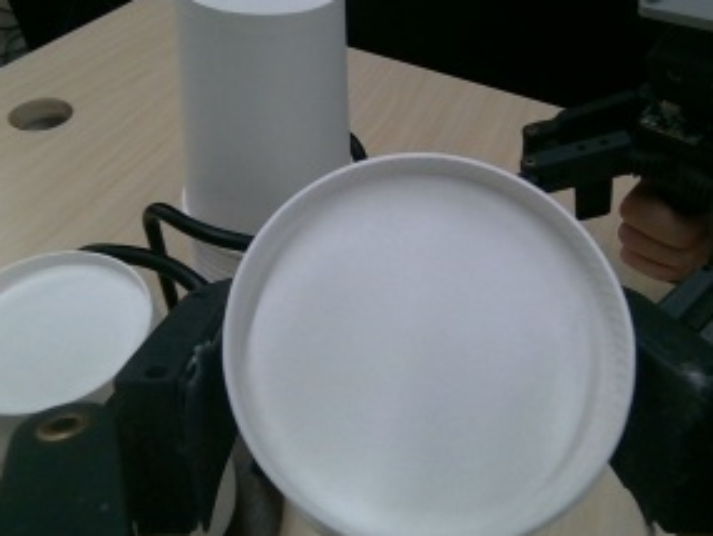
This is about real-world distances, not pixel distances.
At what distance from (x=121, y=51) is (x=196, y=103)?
42.2 cm

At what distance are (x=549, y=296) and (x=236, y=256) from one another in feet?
0.510

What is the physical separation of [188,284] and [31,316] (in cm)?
4.4

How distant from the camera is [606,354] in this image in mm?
74

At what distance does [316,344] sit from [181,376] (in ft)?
0.061

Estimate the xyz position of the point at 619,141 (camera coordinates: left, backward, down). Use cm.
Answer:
(-11.7, -24.2, -5.6)

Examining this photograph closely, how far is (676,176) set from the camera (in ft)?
0.763

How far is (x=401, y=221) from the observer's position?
8.0 centimetres

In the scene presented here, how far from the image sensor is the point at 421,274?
0.078 metres

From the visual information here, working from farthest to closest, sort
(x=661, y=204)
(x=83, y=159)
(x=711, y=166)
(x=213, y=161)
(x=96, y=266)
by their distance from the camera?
(x=83, y=159), (x=661, y=204), (x=711, y=166), (x=213, y=161), (x=96, y=266)

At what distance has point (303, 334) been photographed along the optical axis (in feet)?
0.251

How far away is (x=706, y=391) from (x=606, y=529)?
235 mm

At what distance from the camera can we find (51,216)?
368 millimetres

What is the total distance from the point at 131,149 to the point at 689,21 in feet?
1.232

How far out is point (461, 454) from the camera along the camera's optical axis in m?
0.072

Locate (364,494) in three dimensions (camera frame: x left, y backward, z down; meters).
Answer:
(-0.001, -0.070, 0.030)

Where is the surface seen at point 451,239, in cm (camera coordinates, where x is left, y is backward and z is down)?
(-1.4, -7.9, -0.4)

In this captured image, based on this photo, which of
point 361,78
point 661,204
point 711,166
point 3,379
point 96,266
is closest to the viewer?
point 3,379

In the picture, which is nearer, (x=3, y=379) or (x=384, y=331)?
(x=384, y=331)

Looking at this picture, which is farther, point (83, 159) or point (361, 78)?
point (361, 78)

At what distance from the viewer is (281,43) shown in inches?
6.42

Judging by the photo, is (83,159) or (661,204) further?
(83,159)

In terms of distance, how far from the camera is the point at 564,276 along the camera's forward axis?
0.256ft
